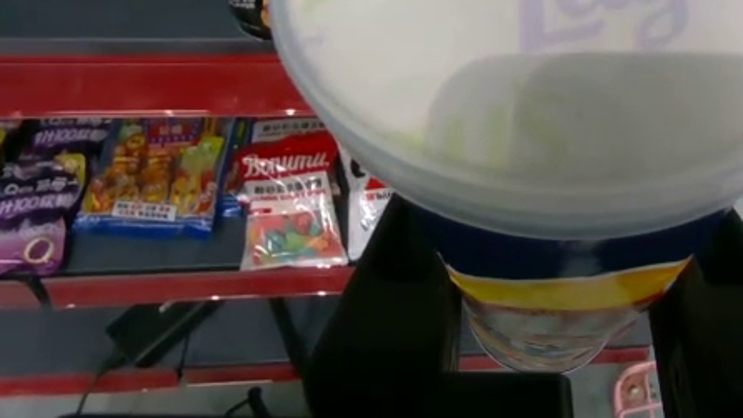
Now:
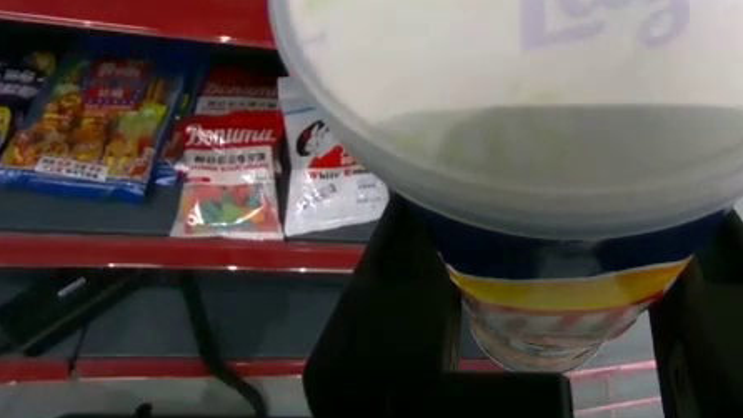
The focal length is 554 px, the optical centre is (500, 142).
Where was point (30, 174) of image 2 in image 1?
[108, 218]
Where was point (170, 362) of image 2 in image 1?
[264, 368]
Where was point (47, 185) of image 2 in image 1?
[124, 228]
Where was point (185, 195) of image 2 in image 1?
[250, 227]
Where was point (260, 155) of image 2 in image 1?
[317, 181]
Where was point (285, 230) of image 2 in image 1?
[349, 254]
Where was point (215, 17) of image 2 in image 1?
[229, 91]
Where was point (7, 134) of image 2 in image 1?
[84, 180]
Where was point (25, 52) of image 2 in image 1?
hidden
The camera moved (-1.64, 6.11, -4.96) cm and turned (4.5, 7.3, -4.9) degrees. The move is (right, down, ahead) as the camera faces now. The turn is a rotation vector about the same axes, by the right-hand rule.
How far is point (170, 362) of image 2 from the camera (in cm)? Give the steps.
Match in image 1: (264, 368)
Lens distortion: small
Corrected for the turn = (264, 368) rotated by (-4.5, -7.3, 4.9) degrees = (141, 412)
Shift in y = 412 − 362 = 50 px
Pixels from centre = 412 − 142 = 270 px
Depth = (focal length × move down − pixels from centre × move ahead) ÷ shift = (554 × 6.11 − 270 × (-4.96)) ÷ 50 = (3384.94 − (-1339.2)) ÷ 50 = 4724.14 ÷ 50 = 94.5 cm
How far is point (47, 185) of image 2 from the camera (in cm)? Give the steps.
Match in image 1: (124, 228)
Lens distortion: small
Corrected for the turn = (124, 228) rotated by (-4.5, -7.3, 4.9) degrees = (-5, 245)
Shift in y = 245 − 185 = 60 px
Pixels from centre = 245 − 142 = 103 px
Depth = (focal length × move down − pixels from centre × move ahead) ÷ shift = (554 × 6.11 − 103 × (-4.96)) ÷ 60 = (3384.94 − (-510.88)) ÷ 60 = 3895.82 ÷ 60 = 64.9 cm
